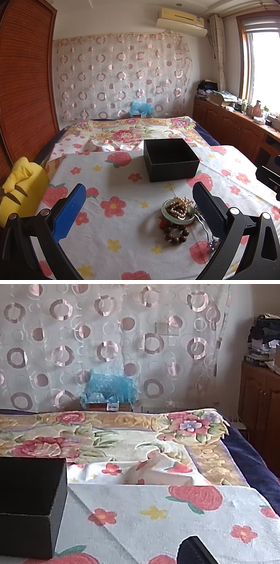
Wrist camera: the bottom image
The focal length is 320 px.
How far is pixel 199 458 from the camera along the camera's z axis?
1205 mm

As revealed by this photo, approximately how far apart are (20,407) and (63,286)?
0.93 m

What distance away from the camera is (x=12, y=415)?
1.50 meters

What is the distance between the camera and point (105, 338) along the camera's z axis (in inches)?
84.11

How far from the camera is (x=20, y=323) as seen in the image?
199.3cm

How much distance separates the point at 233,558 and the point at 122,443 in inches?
38.90

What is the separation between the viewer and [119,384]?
2182 millimetres

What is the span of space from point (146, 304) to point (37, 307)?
2.427ft

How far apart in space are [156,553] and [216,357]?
6.858 feet

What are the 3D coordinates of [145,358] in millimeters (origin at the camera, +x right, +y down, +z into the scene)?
(54, -455, 2200)

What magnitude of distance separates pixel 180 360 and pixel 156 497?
74.05 inches

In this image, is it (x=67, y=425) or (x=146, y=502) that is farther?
(x=67, y=425)

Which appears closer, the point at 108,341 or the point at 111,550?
the point at 111,550

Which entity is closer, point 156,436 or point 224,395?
point 156,436

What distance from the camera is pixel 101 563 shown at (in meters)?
0.30

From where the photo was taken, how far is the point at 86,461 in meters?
1.12

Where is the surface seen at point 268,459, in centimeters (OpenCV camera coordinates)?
(83.9, 20.0, 190.8)

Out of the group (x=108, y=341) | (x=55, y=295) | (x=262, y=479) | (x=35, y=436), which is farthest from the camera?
(x=108, y=341)

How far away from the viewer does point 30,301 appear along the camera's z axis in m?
1.96

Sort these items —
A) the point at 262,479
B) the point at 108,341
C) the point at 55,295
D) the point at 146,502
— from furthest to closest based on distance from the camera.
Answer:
1. the point at 108,341
2. the point at 55,295
3. the point at 262,479
4. the point at 146,502

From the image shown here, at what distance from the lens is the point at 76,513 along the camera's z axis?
37.8cm

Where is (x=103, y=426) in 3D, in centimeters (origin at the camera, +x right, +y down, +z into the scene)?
(-16.5, 1.3, 142.2)

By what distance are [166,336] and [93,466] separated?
1364mm
